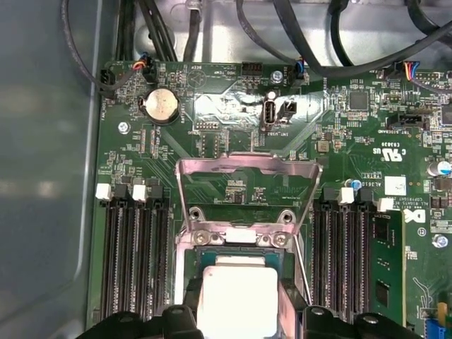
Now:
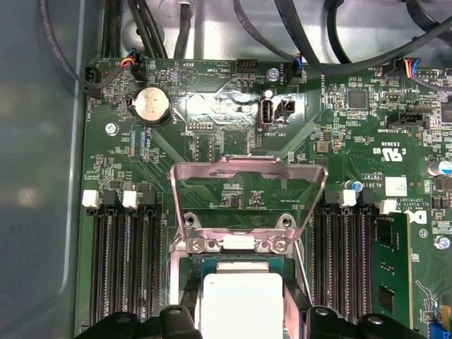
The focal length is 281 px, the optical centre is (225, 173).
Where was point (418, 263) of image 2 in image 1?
[416, 261]
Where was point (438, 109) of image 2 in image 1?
[438, 110]
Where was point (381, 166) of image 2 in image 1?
[381, 166]
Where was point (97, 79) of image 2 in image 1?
[111, 81]
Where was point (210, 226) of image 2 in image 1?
[213, 219]
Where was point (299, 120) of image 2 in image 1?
[301, 120]
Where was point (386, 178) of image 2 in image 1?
[386, 177]
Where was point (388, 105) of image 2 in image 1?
[388, 107]
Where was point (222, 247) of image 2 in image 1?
[225, 240]
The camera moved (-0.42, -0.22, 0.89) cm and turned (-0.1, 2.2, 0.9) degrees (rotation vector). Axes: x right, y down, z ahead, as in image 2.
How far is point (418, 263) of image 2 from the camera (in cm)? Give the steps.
Same point in image 1: (416, 261)
Lens distortion: small
With the camera's turn undone = (416, 261) rotated by (0.1, -2.2, -0.9) degrees = (402, 255)
Parallax in x = 402 - 418 = -16 px
Pixels from centre = 402 - 225 = 177 px
Depth = (focal length × move right - pixels from centre × move ahead) / parallax = (281 × (-0.42) - 177 × 0.89) / (-16) = (-118.02 - 157.53) / (-16) = -275.55 / (-16) = 17.2 cm
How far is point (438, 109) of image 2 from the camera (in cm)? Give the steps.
Same point in image 1: (438, 110)
Lens distortion: small
With the camera's turn undone = (438, 110) rotated by (0.1, -2.2, -0.9) degrees = (421, 108)
Parallax in x = 421 - 438 = -17 px
Pixels from centre = 421 - 225 = 196 px
Depth = (focal length × move right - pixels from centre × move ahead) / parallax = (281 × (-0.42) - 196 × 0.89) / (-17) = (-118.02 - 174.44) / (-17) = -292.46 / (-17) = 17.2 cm
